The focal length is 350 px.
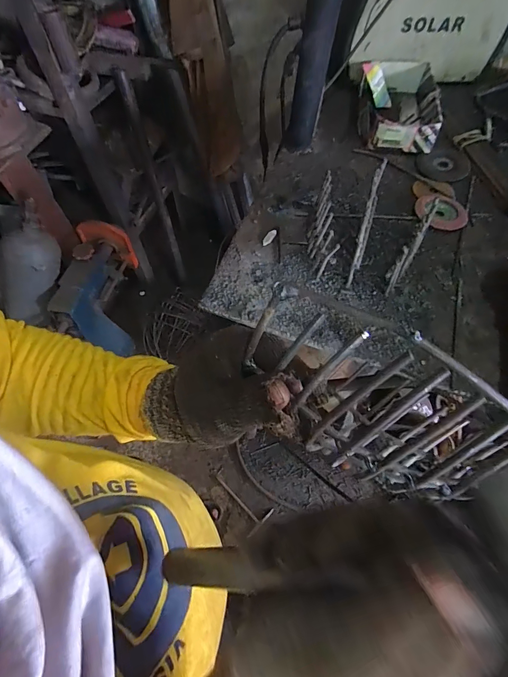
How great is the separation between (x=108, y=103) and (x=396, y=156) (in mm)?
914

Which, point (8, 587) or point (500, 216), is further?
point (500, 216)

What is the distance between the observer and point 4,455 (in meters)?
0.168

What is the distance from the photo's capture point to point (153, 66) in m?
1.034

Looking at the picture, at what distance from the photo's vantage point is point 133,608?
245 millimetres

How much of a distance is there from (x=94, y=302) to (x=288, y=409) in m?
1.106

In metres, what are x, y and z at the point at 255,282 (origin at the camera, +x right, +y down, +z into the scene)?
(0.002, -0.087, 0.544)

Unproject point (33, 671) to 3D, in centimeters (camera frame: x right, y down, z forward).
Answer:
(-8.8, 13.3, 14.0)

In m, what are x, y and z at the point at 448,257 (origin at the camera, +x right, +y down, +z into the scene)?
(0.324, -0.135, 0.586)

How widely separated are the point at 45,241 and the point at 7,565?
1077mm

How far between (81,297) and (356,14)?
3.350 ft

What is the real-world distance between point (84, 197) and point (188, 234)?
453 mm

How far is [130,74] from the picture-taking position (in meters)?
1.038

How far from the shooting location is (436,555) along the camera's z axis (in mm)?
133

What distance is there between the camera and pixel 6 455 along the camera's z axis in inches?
6.63

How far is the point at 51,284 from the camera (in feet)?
3.657

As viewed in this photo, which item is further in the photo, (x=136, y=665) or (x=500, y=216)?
(x=500, y=216)

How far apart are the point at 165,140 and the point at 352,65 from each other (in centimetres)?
70.7

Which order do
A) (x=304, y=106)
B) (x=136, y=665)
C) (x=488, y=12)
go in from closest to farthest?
(x=136, y=665) → (x=304, y=106) → (x=488, y=12)

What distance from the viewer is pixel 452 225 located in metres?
0.600

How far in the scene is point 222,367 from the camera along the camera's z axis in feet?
0.771

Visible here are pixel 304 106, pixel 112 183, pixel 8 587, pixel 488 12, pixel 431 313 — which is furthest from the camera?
pixel 112 183
